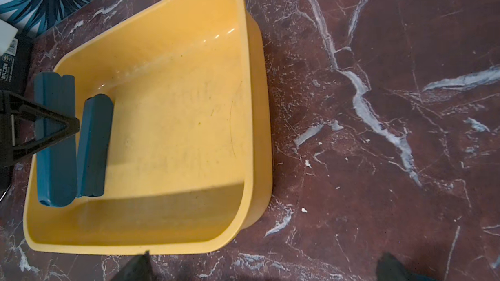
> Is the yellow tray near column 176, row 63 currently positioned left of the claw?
Yes.
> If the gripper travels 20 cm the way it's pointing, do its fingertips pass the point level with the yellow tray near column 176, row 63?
No.
